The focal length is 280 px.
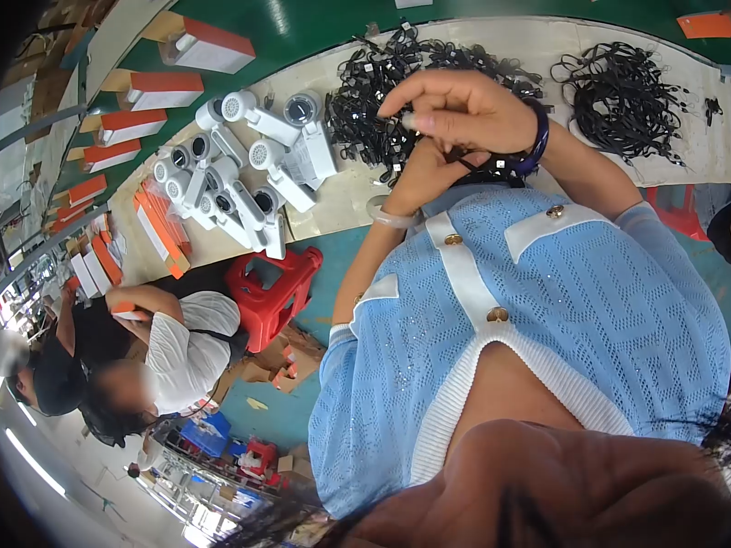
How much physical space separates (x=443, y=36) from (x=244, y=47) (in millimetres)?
364

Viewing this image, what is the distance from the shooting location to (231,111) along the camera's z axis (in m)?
0.416

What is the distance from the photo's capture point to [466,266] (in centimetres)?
21.9

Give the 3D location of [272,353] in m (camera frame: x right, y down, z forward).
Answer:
(-0.647, 0.546, 1.819)

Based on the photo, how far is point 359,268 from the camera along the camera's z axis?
36.8cm

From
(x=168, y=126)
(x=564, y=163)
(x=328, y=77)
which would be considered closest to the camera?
(x=564, y=163)

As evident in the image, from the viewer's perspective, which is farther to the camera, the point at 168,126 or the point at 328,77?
the point at 168,126

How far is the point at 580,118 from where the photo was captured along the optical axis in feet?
1.082

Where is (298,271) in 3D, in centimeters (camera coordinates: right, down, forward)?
(-30.7, -1.2, 126.6)

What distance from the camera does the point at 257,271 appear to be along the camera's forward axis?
1.557 m

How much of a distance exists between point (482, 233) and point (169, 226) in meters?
0.716

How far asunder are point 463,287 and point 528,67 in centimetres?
42.1

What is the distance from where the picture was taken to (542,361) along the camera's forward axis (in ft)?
0.483

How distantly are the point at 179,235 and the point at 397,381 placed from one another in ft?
2.220

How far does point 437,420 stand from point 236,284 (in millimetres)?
1138

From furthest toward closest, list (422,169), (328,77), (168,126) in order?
(168,126) → (328,77) → (422,169)

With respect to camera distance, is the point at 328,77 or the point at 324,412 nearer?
the point at 324,412

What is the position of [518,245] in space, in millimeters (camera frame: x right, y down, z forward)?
(122, -23, 202)

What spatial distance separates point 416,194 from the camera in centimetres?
31.7

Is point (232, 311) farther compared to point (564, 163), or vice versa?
point (232, 311)

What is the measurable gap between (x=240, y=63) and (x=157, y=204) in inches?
16.05

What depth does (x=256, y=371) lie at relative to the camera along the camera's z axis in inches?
77.64

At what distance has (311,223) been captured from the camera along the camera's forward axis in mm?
569
